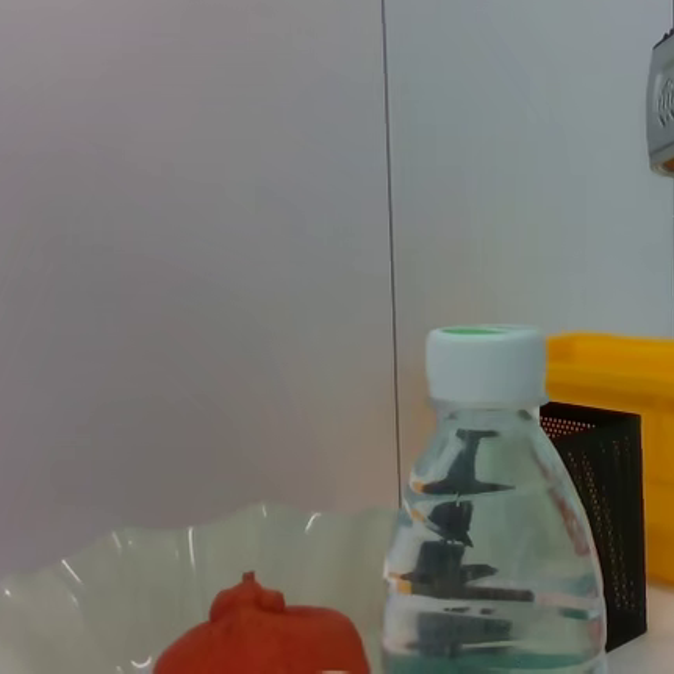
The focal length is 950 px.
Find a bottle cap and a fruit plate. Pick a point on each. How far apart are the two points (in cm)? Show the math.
Bottle cap: at (480, 365), depth ≈ 23.6 cm
Fruit plate: at (105, 610), depth ≈ 44.7 cm
Gap across the image ≈ 21.1 cm
Depth gap = 44.7 - 23.6 = 21.1 cm
Straight-line distance = √(gap across the image² + depth gap²) = √(21.1² + 21.1²) = 29.8 cm
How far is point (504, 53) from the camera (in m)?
0.746
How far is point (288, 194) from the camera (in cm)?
59.4
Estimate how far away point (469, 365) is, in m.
0.237
